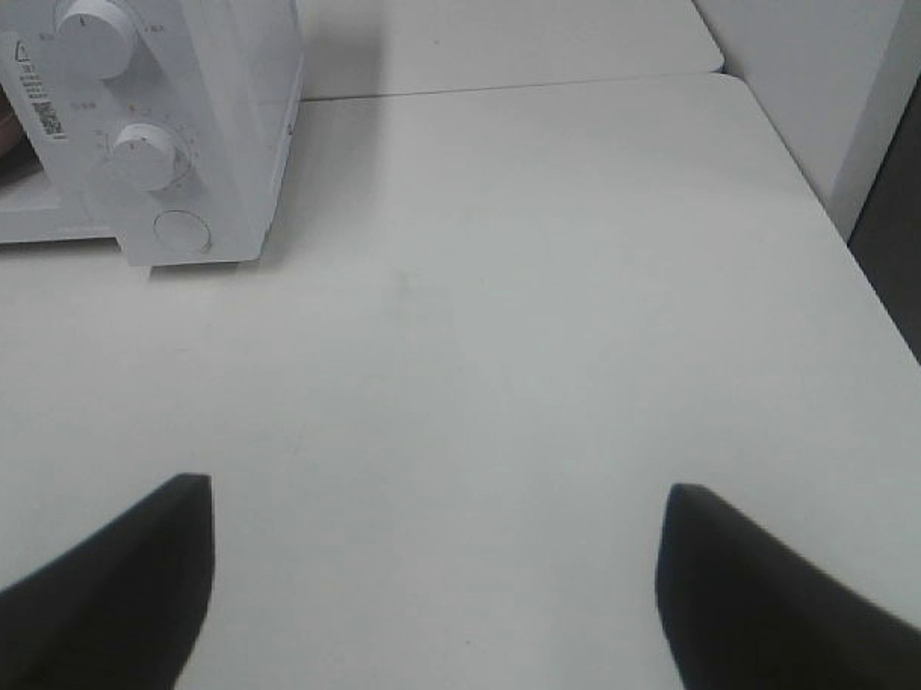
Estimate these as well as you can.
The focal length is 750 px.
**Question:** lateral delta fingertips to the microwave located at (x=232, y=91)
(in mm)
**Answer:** Approximately 123mm to the left.

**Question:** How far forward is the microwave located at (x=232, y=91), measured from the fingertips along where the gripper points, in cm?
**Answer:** Still 40.1cm.

